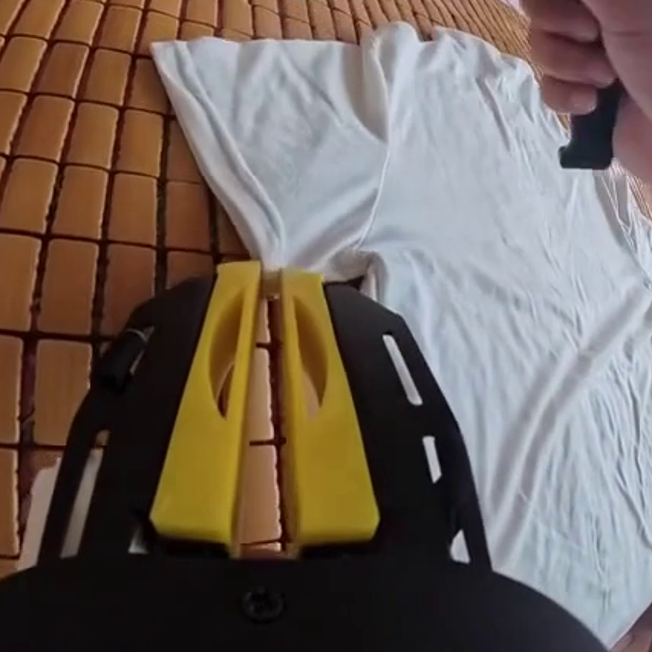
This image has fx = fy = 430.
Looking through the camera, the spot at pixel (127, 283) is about 16 cm away.
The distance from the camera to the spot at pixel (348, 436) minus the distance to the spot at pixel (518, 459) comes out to -17 cm.
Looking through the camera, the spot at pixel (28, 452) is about 13 cm away.
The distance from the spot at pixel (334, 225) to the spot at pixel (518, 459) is 18 cm.
